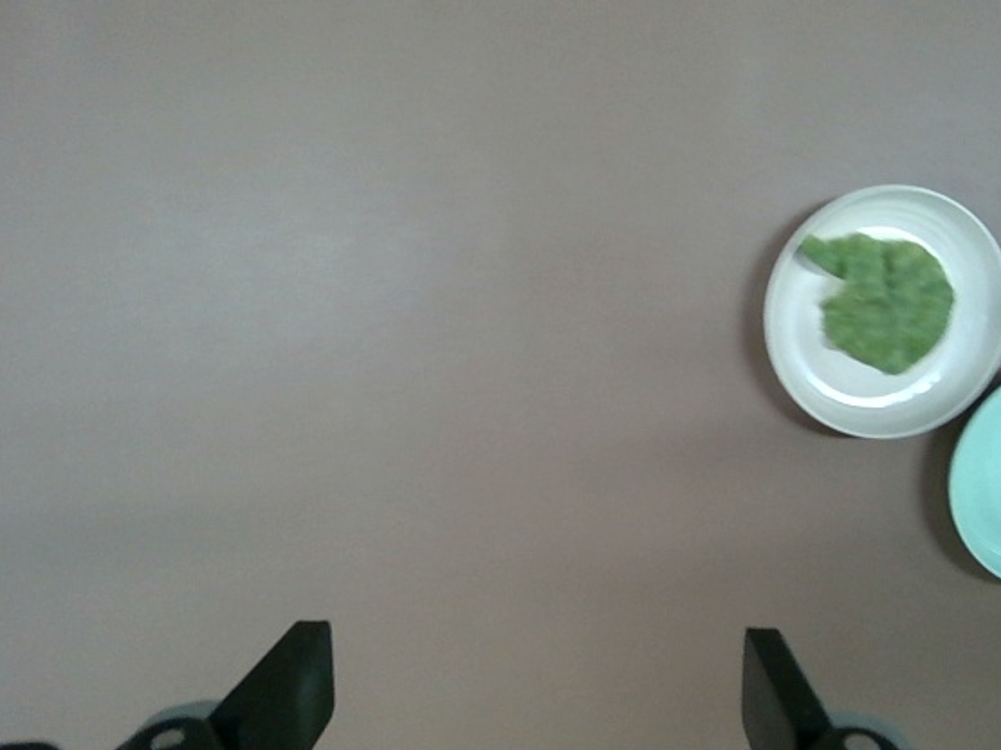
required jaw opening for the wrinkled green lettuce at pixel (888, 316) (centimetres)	10
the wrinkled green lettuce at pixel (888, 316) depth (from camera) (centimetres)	56
